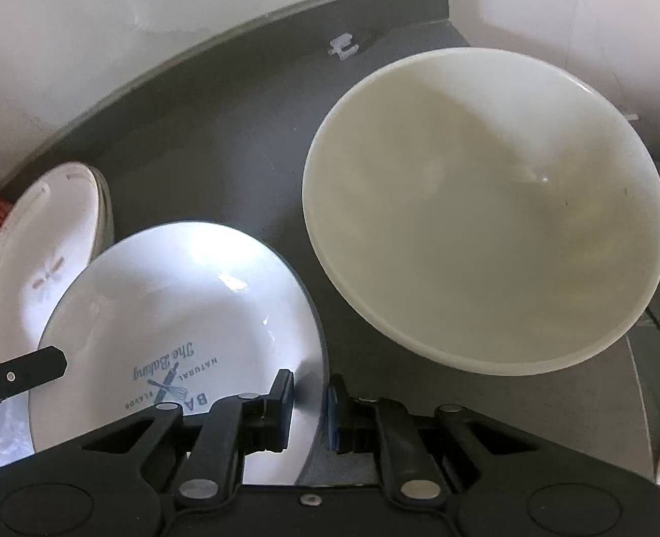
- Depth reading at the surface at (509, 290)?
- 18.6 cm
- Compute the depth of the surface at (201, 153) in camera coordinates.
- 29.4 cm
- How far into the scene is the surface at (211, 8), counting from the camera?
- 25.5 cm
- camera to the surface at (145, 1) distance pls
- 22.8 cm
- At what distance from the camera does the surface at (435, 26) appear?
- 28.6 cm
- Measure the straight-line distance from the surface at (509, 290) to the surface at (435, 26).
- 25.7 cm
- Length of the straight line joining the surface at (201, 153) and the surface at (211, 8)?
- 13.5 cm
